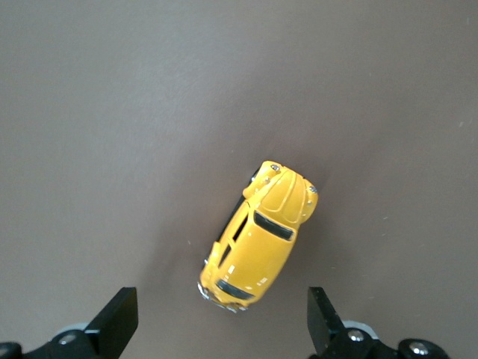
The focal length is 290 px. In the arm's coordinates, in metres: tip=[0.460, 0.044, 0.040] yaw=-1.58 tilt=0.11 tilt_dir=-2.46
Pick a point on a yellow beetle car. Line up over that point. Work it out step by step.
Yellow beetle car: pixel (251, 250)
Where the gripper would land: (222, 276)
Offset right in the picture: about 0.018 m
Offset up in the picture: about 0.018 m
Picture right, in the arm's axes = (cos(yaw), sin(yaw)) = (cos(-1.58), sin(-1.58)) = (-0.009, -1.000)
Picture up, in the arm's axes = (-sin(yaw), cos(yaw)) = (1.000, -0.009)
Move = offset right * picture right + offset up * picture up = 0.018 * (-0.009, -1.000) + 0.018 * (1.000, -0.009) = (0.018, -0.018) m
Target = tip + move = (0.460, 0.044) + (0.018, -0.018) = (0.478, 0.026) m
Length of the move = sqrt(0.018^2 + (-0.018)^2) = 0.025 m
Lined up to begin with (within 0.02 m)? 0.025 >= 0.02, so no
